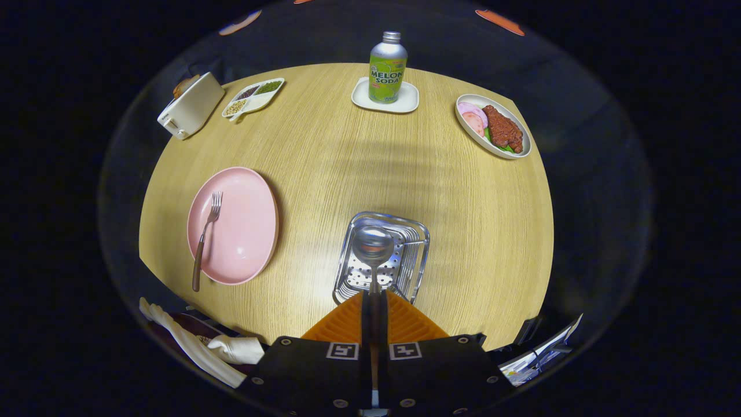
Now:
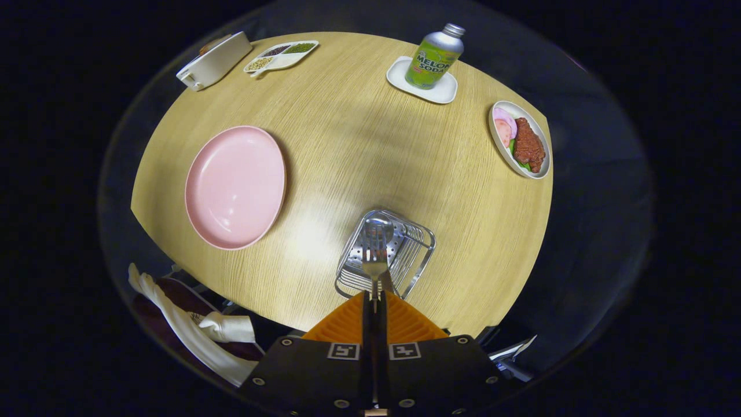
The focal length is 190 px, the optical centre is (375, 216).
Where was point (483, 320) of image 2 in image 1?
[519, 315]
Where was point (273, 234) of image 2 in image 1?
[275, 266]
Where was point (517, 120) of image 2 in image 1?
[484, 109]
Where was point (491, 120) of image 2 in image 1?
[459, 115]
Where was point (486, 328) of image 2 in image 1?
[526, 321]
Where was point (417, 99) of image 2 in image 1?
[385, 114]
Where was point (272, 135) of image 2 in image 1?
[259, 173]
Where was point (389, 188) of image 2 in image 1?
[378, 201]
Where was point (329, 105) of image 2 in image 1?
[305, 136]
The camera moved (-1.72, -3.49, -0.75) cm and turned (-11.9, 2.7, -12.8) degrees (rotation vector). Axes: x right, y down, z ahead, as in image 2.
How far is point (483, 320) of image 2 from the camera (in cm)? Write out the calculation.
In image 1: (519, 315)
Lens distortion: too large to triangulate
Estimated depth ≈ 30.4 cm
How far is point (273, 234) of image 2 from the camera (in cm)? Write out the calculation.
In image 1: (275, 266)
Lens distortion: too large to triangulate
Estimated depth ≈ 25.7 cm
